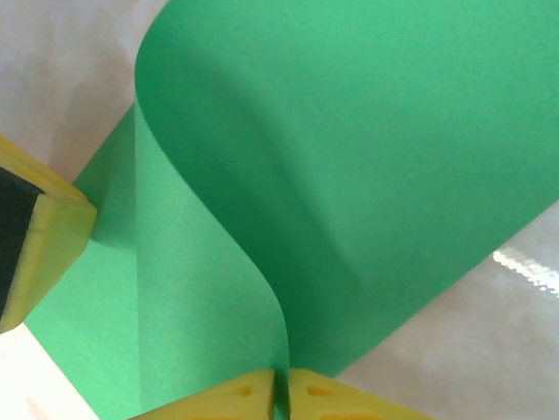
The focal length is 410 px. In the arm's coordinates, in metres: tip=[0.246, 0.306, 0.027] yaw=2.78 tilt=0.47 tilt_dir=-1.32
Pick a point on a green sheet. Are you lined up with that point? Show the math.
Green sheet: at (327, 148)
Spot straight below the gripper: (298, 360)
Gap right in the picture ≈ 0.008 m
Gap up in the picture ≈ 0.055 m
Picture right, in the arm's axes = (cos(yaw), sin(yaw)) = (cos(2.78), sin(2.78)) = (-0.935, 0.354)
Picture up, in the arm's axes = (-sin(yaw), cos(yaw)) = (-0.354, -0.935)
Move = gap right × picture right + gap up × picture up = 0.008 × (-0.935, 0.354) + 0.055 × (-0.354, -0.935) = (-0.027, -0.049) m
New position = tip + move = (0.246, 0.306) + (-0.027, -0.049) = (0.219, 0.257) m
Distance to move = √((-0.027)² + (-0.049)²) = 0.056 m
Lined up (within 0.02 m)? 0.056 ≥ 0.02, so no
